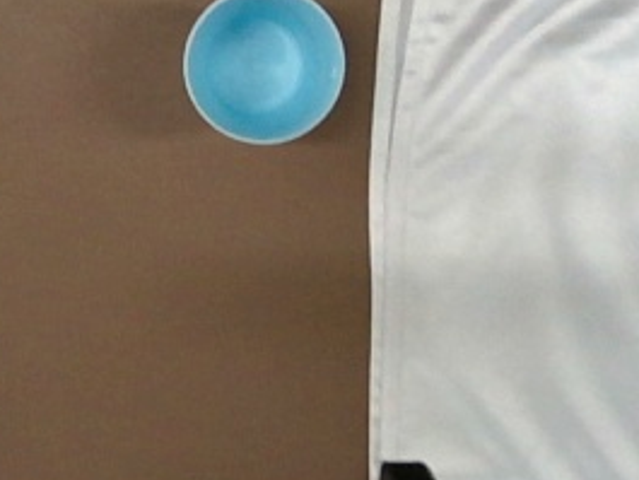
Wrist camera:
How far is point x=230, y=293 to point x=408, y=208? Measure in inches. Use a full sentence.
The 3D distance between point x=230, y=293 and point x=408, y=208 comes to 4.5 inches.
what depth is point x=230, y=51 at
Measure in inches. Use a full sentence.
From where the picture was taken, point x=230, y=51 is about 20.2 inches away.
Quick one: depth of point x=408, y=208? Measure in inches. Use a full sentence.
The estimated depth of point x=408, y=208 from the camera is 21.7 inches.
Point x=324, y=461: more than 10 inches from the lens or not?
Yes.
